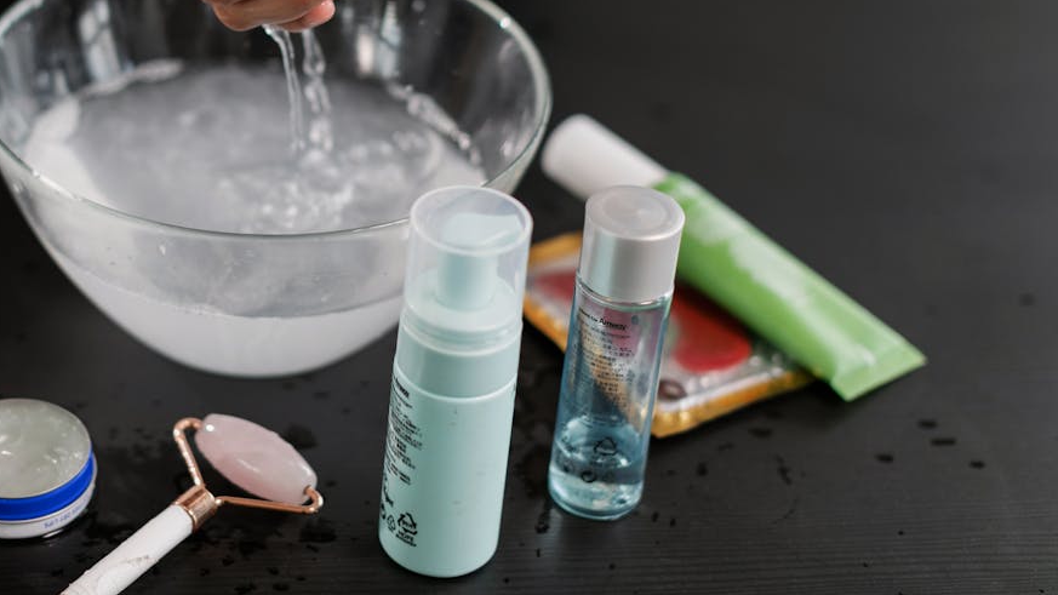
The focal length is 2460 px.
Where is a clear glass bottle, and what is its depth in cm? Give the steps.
Pixel: (613, 352)
Endpoints: (588, 515), (638, 187)
Size in pixels = sqrt((638 - 588)^2 + (515 - 187)^2) = 332 px
Real size: about 11.5 cm
Distance = focal length * real size / size in pixels = 2460 * 11.5 / 332 = 85.2 cm
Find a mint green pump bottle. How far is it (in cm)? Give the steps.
Pixel: (453, 379)
Endpoints: (435, 575), (475, 187)
Size in pixels = sqrt((475 - 435)^2 + (575 - 187)^2) = 390 px
Real size: about 12.8 cm
Distance = focal length * real size / size in pixels = 2460 * 12.8 / 390 = 80.7 cm
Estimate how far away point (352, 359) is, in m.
0.950
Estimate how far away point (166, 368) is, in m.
0.939
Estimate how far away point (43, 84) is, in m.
1.025
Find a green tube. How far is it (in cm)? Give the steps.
Pixel: (743, 267)
Endpoints: (558, 127), (892, 379)
Size in pixels = sqrt((892 - 558)^2 + (379 - 127)^2) = 418 px
Real size: about 16.3 cm
Distance = focal length * real size / size in pixels = 2460 * 16.3 / 418 = 95.9 cm
